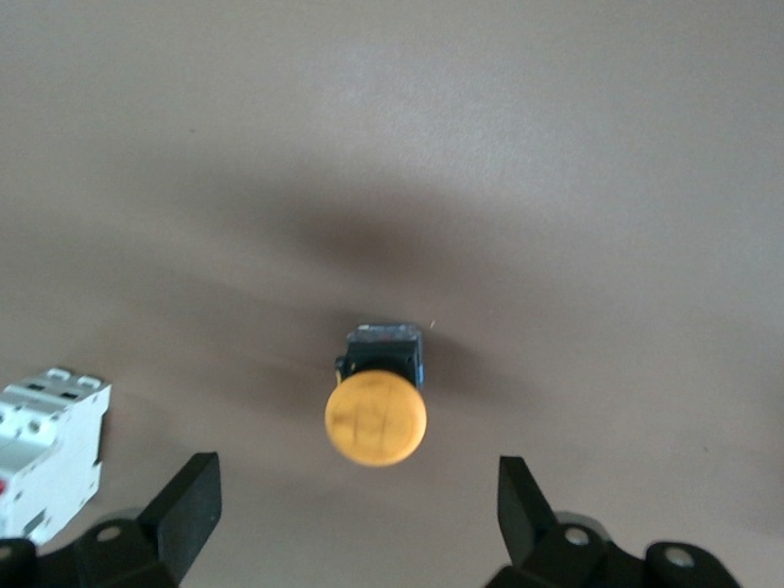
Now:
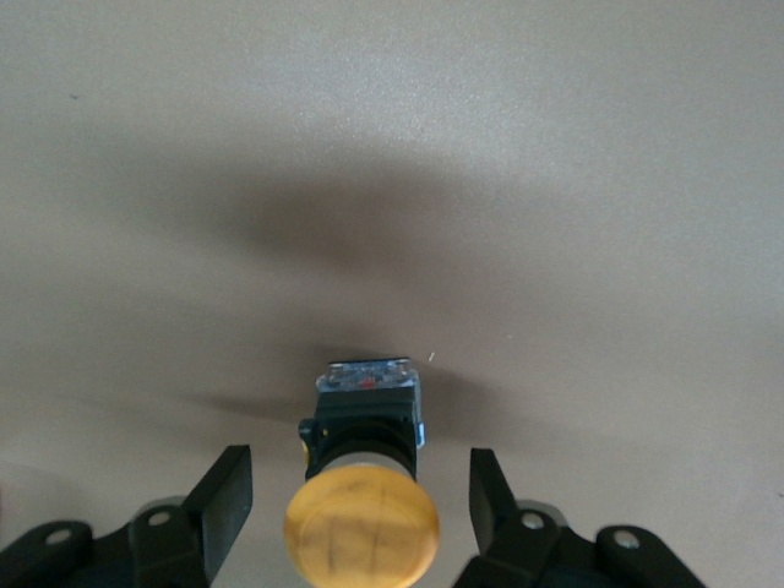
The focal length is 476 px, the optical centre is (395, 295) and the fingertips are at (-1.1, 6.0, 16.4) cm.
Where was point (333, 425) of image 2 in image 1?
[359, 360]
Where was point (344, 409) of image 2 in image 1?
[367, 352]
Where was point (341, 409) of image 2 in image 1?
[364, 352]
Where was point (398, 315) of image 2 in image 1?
[409, 292]
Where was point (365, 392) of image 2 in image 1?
[382, 343]
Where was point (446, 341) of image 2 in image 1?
[445, 315]
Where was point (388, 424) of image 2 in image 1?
[397, 361]
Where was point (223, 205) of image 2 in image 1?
[284, 209]
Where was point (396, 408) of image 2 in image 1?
[403, 352]
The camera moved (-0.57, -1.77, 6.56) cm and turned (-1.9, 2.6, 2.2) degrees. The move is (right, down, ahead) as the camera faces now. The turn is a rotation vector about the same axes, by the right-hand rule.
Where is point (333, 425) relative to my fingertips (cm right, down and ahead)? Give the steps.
In image 1: (359, 360)
Lens distortion: small
With the camera's turn undone = (359, 360) rotated by (1.9, -2.6, -2.2) degrees = (340, 346)
Parallax in y = 346 − 425 = -79 px
Pixels from centre = 346 − 295 = 51 px
Depth = (focal length × move down − pixels from centre × move ahead) / parallax = (476 × (-1.77) − 51 × 6.56) / (-79) = (-842.52 − 334.56) / (-79) = -1177.08 / (-79) = 14.9 cm
Right of the camera = (x − centre x) × depth / focal length = (333 − 395) × 14.9 / 476 = -1.9 cm
Down from the camera = (y − centre y) × depth / focal length = (425 − 295) × 14.9 / 476 = 4.1 cm
From the fingertips = (right, down, depth) − fingertips = (-1.9, 4.1, 14.9) − (-1.1, 6.0, 16.4) = (-0.8, -1.9, -1.5) cm
Is that point where the fingertips would close? no
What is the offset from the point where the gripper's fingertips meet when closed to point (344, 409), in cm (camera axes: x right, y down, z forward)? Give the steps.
In image 1: (367, 352)
Lens distortion: small
With the camera's turn undone = (367, 352) rotated by (1.9, -2.6, -2.2) degrees = (347, 338)
Parallax in y = 338 − 409 = -71 px
Pixels from centre = 338 − 295 = 43 px
Depth = (focal length × move down − pixels from centre × move ahead) / parallax = (476 × (-1.77) − 43 × 6.56) / (-71) = (-842.52 − 282.08) / (-71) = -1124.6 / (-71) = 15.8 cm
Right of the camera = (x − centre x) × depth / focal length = (344 − 395) × 15.8 / 476 = -1.7 cm
Down from the camera = (y − centre y) × depth / focal length = (409 − 295) × 15.8 / 476 = 3.8 cm
From the fingertips = (right, down, depth) − fingertips = (-1.7, 3.8, 15.8) − (-1.1, 6.0, 16.4) = (-0.6, -2.2, -0.6) cm
Is that point where the fingertips would close? no
